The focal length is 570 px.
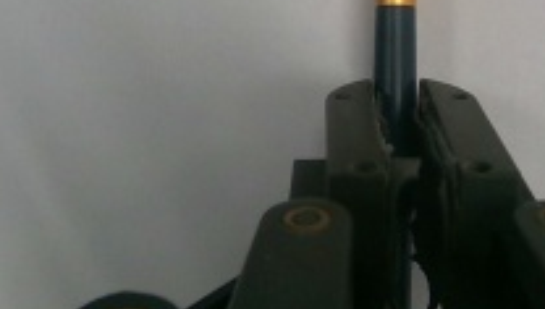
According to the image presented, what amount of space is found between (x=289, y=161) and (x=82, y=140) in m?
0.044

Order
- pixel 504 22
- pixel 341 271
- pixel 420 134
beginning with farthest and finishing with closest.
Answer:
pixel 504 22 > pixel 420 134 > pixel 341 271

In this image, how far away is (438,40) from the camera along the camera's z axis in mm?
111

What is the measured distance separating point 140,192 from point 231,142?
22 millimetres

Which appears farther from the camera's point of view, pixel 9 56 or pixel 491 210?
pixel 9 56

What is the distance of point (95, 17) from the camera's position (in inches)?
4.88

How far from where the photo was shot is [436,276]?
0.253ft

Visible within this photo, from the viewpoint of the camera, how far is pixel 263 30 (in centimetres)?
11.7

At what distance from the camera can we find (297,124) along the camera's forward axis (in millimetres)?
117

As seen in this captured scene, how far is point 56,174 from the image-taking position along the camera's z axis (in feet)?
0.418

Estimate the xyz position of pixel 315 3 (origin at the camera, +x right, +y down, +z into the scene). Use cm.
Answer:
(0.9, -3.1, 11.5)

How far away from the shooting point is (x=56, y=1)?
0.412 feet

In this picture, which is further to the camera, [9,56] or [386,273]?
[9,56]

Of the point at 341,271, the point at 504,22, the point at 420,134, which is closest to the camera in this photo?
the point at 341,271

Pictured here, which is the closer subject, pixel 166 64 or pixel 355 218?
pixel 355 218

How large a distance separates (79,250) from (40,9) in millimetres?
52

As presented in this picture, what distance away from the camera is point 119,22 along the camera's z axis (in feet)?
0.404

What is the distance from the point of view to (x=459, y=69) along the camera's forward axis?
110 millimetres

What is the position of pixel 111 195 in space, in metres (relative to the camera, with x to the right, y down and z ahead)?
(-0.033, 0.008, 0.125)

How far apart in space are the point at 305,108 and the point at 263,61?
0.52 inches

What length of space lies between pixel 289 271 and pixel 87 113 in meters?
0.078

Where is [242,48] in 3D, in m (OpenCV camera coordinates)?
(-0.006, -0.022, 0.118)
